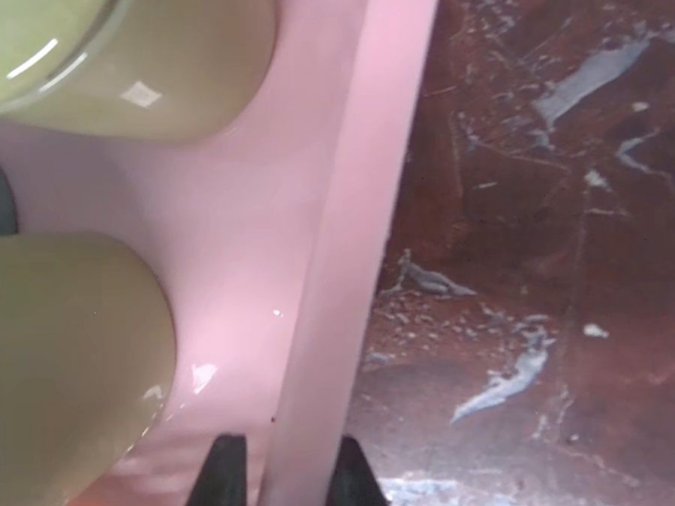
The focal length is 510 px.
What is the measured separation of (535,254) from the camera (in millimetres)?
158

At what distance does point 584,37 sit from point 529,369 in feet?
0.301

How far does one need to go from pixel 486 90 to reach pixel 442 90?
0.043 ft

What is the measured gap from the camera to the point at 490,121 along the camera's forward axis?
0.157m

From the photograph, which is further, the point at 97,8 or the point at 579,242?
the point at 579,242

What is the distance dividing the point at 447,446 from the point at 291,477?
0.298ft

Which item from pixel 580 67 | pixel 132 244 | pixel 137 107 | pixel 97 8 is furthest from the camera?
pixel 132 244

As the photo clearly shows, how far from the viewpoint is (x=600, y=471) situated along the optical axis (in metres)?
0.161

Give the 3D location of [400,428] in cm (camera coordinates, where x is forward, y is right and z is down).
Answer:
(16.9, 1.8, 4.9)

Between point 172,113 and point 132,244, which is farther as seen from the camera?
point 132,244

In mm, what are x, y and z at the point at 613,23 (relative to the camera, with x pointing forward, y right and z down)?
(148, 79, -63)

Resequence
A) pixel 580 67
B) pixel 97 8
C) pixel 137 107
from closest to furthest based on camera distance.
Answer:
pixel 97 8
pixel 137 107
pixel 580 67

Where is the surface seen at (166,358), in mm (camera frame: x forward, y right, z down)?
(169, -57, 32)

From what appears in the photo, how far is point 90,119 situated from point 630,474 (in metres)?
0.169

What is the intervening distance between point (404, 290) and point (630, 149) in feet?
0.244

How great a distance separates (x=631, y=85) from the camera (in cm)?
14.9

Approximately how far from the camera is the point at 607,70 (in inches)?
5.90

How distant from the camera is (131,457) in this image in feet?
0.592

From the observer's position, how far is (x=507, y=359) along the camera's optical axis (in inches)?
6.39

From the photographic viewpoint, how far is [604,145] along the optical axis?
0.499ft

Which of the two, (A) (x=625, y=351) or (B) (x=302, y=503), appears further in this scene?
(A) (x=625, y=351)

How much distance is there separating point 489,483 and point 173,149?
0.138 meters

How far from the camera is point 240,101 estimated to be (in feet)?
0.511
